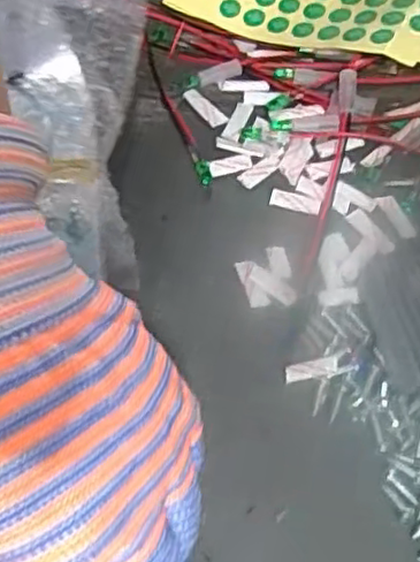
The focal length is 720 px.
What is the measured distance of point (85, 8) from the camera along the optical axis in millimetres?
292

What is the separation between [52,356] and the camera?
0.507 ft

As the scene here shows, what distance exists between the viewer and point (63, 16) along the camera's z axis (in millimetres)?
288

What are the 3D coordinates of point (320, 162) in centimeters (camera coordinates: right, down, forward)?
(4.4, -4.8, 28.9)

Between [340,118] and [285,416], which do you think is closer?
[285,416]

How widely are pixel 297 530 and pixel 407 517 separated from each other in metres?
0.036

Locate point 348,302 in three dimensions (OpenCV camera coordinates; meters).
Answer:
(0.050, 0.007, 0.266)

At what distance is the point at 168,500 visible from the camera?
17.5cm

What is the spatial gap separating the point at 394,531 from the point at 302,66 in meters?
0.186

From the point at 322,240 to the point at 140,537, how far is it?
0.480ft

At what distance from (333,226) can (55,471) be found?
166mm

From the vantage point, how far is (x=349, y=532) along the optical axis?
0.238m

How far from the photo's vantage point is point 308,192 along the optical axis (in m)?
0.285

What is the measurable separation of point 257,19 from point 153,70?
0.054 metres

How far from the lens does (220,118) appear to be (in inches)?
11.71

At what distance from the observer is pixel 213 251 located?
0.895ft

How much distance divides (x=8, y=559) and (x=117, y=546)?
2.4cm

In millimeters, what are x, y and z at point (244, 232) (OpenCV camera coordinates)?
(13, -19, 277)

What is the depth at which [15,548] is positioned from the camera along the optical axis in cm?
14.1
